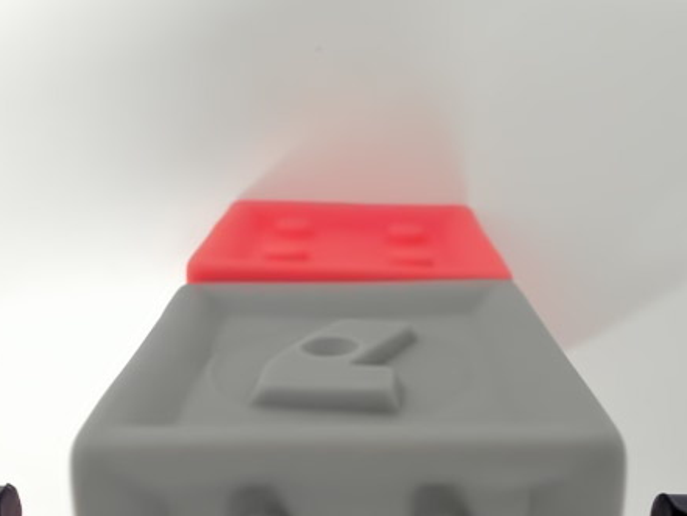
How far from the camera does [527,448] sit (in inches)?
3.20

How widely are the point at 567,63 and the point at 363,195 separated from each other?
0.170 feet

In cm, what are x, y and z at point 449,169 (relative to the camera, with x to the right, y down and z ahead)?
(2.4, -2.0, 17.7)

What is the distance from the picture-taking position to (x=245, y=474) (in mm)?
83

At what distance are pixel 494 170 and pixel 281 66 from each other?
0.052 metres

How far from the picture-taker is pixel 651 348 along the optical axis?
18.7cm

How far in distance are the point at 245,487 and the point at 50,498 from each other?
138 mm

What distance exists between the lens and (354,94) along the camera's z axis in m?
0.173

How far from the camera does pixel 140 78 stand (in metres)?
0.173

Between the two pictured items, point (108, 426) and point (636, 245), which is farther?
point (636, 245)

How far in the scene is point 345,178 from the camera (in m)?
0.178

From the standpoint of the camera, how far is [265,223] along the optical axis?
16.3cm

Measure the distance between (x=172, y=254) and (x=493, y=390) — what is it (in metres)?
0.108

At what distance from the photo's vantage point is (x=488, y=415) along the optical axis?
87 mm

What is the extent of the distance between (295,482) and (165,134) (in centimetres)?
11.1

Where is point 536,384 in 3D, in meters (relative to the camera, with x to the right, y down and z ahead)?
(0.023, 0.015, 0.094)

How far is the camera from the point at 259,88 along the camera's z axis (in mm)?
173

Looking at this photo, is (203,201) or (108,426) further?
(203,201)

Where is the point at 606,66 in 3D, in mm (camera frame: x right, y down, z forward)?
(56, -41, 171)

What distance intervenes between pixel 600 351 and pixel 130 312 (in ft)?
0.368
